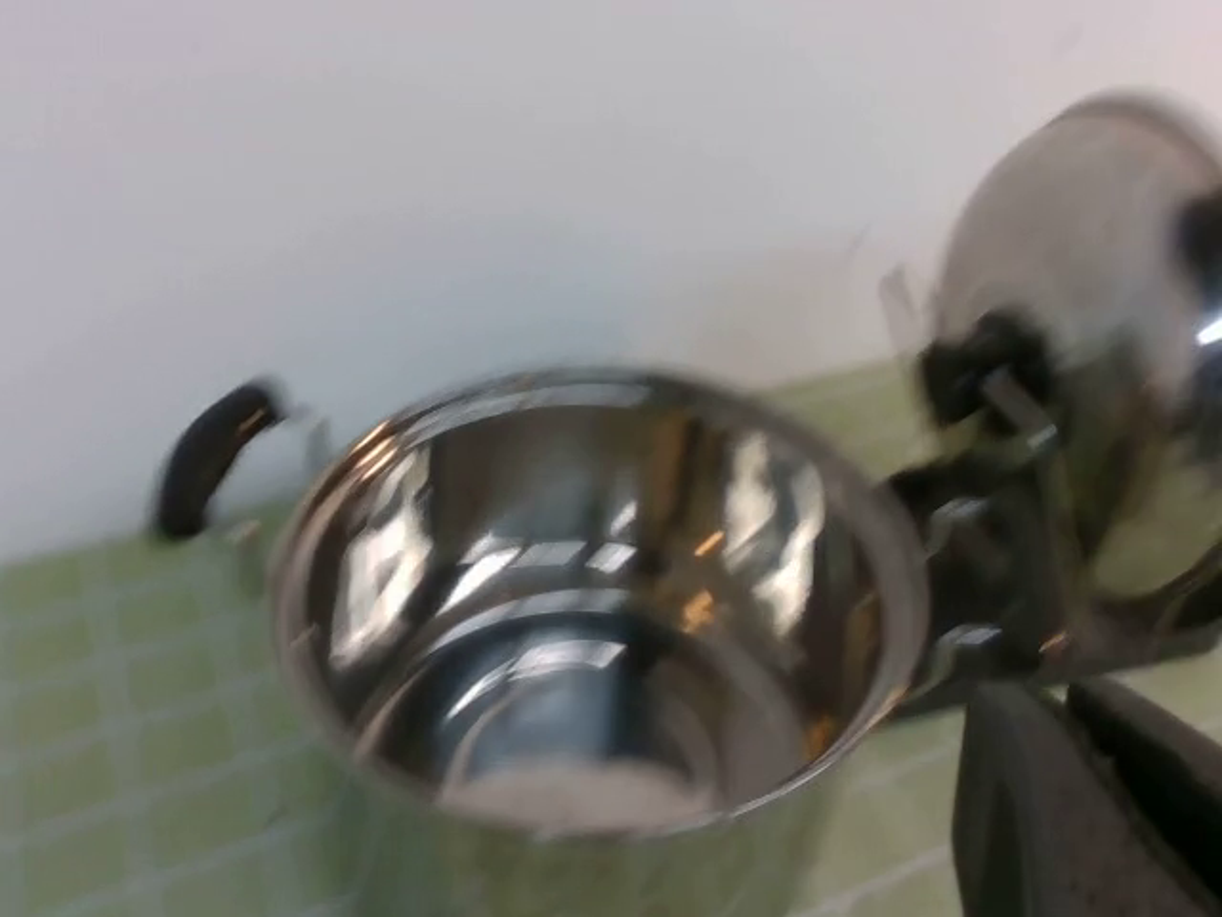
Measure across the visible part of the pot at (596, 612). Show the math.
Physical size ≈ 23.3 cm
Opposite edges: (275, 642), (925, 642)
Apparent size = 925 - 275 = 650 px
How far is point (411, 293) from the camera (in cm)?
57.1
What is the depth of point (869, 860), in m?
0.490
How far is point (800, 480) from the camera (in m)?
0.493
